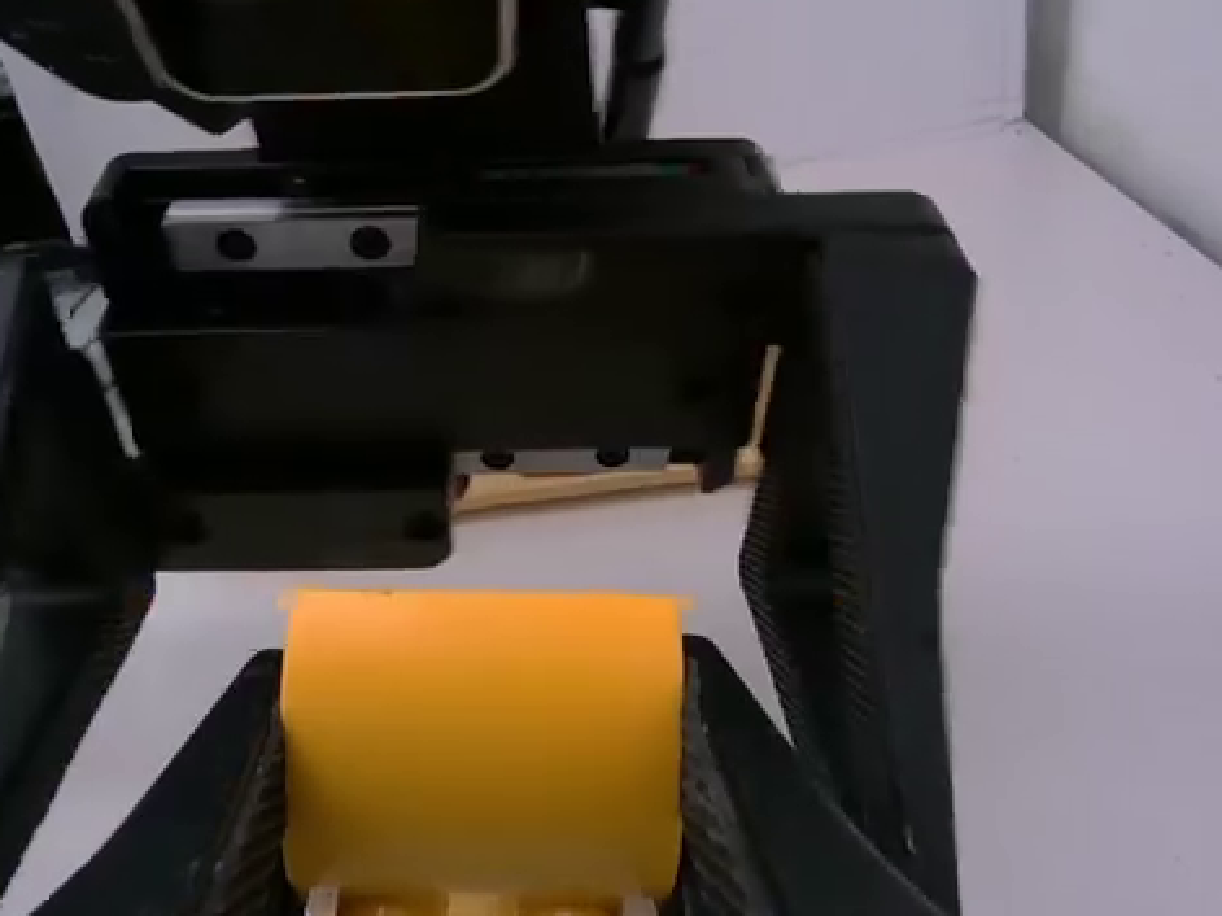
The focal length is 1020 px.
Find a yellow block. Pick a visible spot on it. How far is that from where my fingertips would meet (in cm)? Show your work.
Where the fingertips would meet: at (475, 704), depth ≈ 9.5 cm
Yellow block: at (483, 740), depth ≈ 8.1 cm
Forward = object depth - fingertip depth = 8.1 - 9.5 = -1.4 cm
Right of the fingertips ≈ 0.1 cm
Down from the fingertips ≈ -0.2 cm
Distance = √(forward² + right² + down²) = √((-1.4)² + 0.1² + (-0.2)²) = 1.4 cm
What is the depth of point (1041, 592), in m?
0.386
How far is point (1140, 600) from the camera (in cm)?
37.3
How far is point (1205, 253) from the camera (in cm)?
61.0
